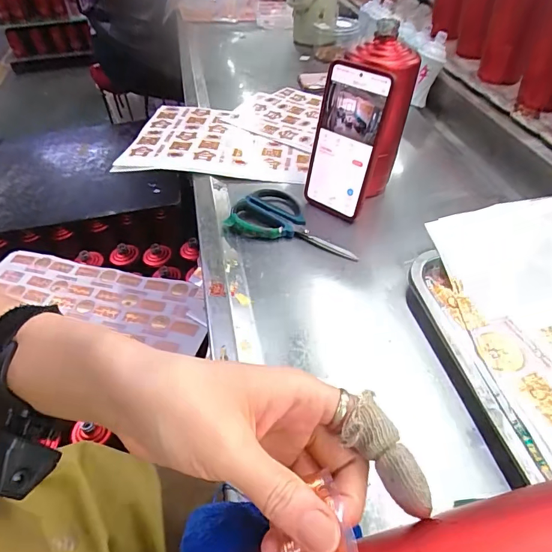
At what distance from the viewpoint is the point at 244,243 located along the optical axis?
1.581 ft

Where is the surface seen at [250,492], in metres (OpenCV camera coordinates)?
(-0.011, 0.092, 0.176)

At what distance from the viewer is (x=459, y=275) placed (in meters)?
0.43

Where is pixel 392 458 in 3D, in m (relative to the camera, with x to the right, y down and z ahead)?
(0.055, 0.086, 0.195)

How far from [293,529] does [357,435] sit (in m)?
0.05

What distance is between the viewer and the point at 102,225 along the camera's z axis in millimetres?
1203

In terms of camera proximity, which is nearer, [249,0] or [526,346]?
[526,346]

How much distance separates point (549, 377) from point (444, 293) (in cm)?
11.5

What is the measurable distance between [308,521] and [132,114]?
6.070 feet

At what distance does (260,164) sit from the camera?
0.61m

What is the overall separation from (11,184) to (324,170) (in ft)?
3.86

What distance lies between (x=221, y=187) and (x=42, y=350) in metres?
0.38

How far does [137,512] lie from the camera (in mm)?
397

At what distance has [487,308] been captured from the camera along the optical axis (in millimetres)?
407

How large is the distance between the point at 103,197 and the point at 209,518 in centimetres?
120.2

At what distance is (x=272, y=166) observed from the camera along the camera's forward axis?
23.95 inches

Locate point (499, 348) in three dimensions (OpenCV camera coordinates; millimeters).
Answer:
(203, 66, 374)

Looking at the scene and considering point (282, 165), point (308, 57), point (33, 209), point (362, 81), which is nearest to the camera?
point (362, 81)

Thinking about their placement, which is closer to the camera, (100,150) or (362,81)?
(362,81)

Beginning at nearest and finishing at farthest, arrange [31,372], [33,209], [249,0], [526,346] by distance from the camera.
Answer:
1. [31,372]
2. [526,346]
3. [33,209]
4. [249,0]

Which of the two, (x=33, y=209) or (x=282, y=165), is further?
(x=33, y=209)

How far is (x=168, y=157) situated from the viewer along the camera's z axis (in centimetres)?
60.3

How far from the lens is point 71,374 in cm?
22.0
